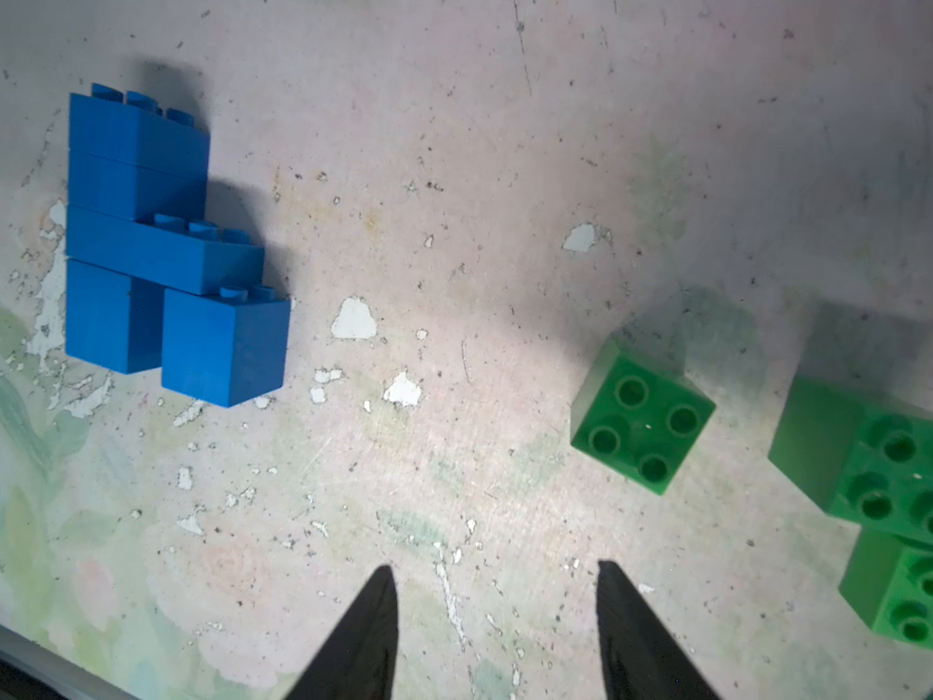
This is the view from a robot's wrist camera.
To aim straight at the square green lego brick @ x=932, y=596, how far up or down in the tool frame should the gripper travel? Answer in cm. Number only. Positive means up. -3.7
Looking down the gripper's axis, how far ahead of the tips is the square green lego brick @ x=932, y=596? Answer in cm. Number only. 2.2
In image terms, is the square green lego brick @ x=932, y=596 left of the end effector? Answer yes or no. No
